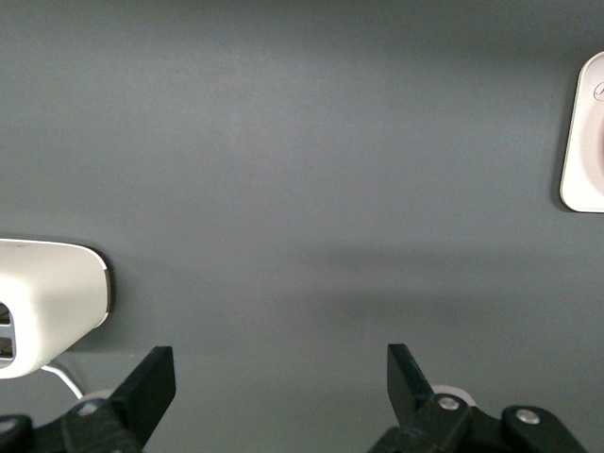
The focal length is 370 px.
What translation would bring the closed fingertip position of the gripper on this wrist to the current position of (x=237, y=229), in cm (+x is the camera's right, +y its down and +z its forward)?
(-9.2, -6.3, 38.9)

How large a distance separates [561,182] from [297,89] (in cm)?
40.9

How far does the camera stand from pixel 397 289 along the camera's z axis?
22.39 inches

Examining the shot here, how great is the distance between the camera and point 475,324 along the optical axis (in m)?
0.578

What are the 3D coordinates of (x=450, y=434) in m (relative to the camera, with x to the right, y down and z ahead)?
(0.037, 0.052, 0.092)

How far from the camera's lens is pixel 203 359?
1.949 feet

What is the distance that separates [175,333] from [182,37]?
0.444m

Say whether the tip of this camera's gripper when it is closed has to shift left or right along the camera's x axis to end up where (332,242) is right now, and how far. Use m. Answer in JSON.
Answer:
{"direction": "right", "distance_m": 0.052}

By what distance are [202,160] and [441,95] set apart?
0.355 meters

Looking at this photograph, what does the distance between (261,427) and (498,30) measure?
2.325ft

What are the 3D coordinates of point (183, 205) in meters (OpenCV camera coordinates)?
(-0.182, -0.038, 0.547)

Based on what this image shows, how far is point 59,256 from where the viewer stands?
0.509 metres

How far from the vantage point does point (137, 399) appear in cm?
11.8

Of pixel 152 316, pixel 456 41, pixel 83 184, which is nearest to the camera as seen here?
pixel 456 41

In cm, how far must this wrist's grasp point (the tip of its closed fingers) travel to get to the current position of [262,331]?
43.5

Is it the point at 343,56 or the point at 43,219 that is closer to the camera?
the point at 343,56

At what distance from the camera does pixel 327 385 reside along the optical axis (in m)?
0.601

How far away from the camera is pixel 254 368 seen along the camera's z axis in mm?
597

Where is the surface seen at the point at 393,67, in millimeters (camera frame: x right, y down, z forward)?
(123, -228, 508)

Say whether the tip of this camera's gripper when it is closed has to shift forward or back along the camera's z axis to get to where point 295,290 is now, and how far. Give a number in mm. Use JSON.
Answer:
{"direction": "forward", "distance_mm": 406}

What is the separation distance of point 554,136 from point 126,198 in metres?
0.634

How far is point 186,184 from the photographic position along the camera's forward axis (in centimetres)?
54.1

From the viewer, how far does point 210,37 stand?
1.650ft

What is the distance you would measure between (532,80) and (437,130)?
0.484 ft

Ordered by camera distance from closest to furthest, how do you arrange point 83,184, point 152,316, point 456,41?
point 456,41 < point 83,184 < point 152,316

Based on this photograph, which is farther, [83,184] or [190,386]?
[190,386]

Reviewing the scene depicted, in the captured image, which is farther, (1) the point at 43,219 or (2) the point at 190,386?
(2) the point at 190,386
